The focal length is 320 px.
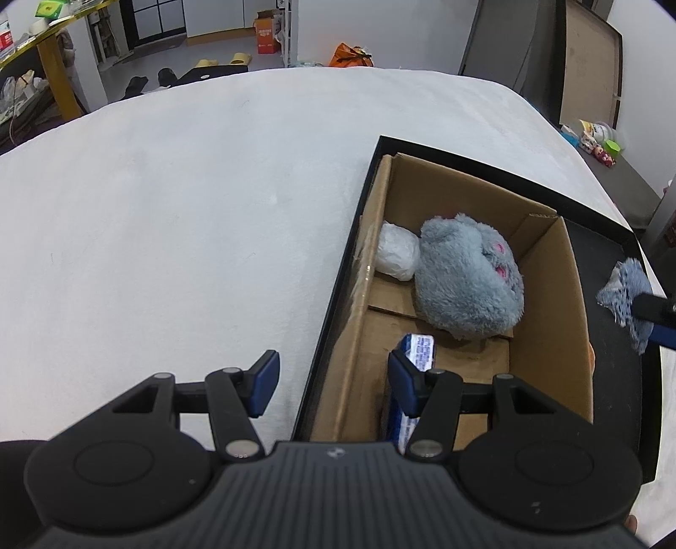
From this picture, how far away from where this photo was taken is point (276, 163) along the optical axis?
34.5cm

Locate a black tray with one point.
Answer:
(609,270)

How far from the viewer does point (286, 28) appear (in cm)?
121.2

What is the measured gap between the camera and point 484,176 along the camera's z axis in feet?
1.066

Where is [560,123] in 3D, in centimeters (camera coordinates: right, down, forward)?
(58.7, -40.8, 57.5)

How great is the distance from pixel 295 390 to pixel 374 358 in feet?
0.200

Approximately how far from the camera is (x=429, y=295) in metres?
0.210

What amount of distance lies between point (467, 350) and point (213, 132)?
1.331 ft

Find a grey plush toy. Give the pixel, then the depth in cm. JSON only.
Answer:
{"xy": [468, 278], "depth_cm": 18.6}

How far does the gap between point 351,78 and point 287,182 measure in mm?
319

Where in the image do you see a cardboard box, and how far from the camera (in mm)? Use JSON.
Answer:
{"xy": [545, 270], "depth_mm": 203}

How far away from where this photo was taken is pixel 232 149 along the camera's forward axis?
1.176 ft

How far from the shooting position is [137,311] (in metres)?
0.240

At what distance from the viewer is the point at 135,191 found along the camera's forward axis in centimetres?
31.7

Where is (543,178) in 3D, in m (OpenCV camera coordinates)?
(0.316, -0.155, 0.378)

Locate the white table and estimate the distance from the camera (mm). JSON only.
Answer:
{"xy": [169, 211], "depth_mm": 301}

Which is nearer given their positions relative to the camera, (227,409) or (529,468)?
(529,468)

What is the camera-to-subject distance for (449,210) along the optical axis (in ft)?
0.731

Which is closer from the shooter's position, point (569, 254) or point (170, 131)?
point (569, 254)

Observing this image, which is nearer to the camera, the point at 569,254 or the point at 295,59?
the point at 569,254

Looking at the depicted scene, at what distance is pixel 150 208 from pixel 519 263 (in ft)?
1.237

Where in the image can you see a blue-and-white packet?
[415, 351]
